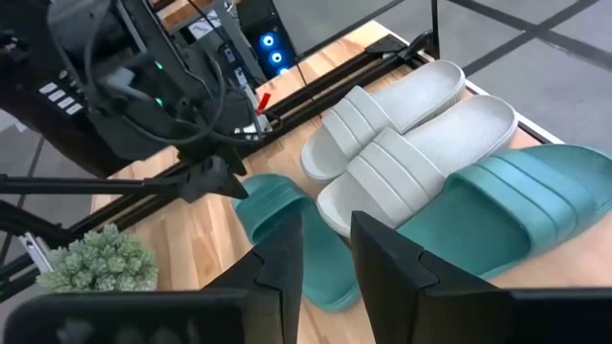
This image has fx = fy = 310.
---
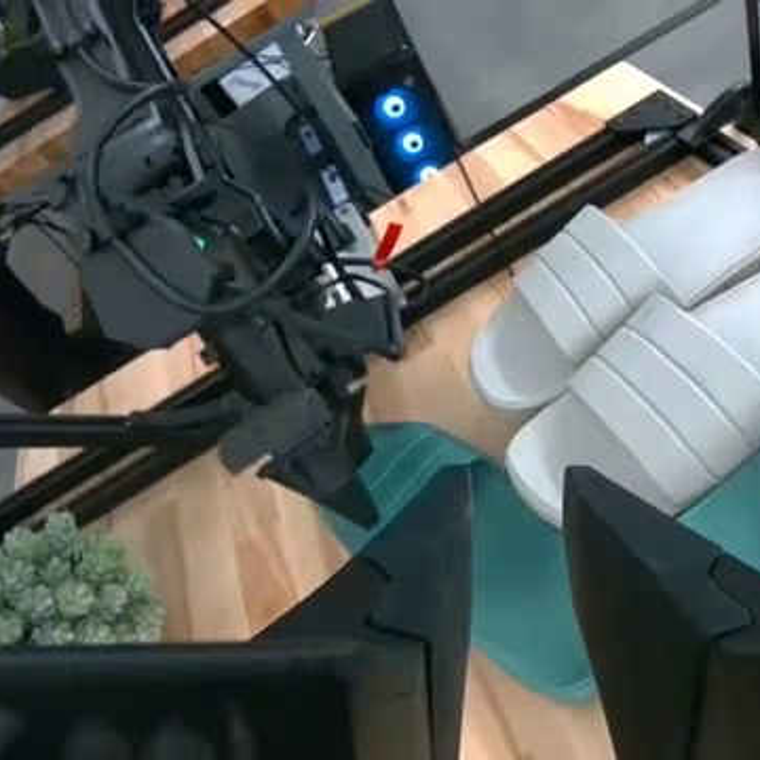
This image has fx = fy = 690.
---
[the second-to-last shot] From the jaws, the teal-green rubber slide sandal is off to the right as seen in the photo.
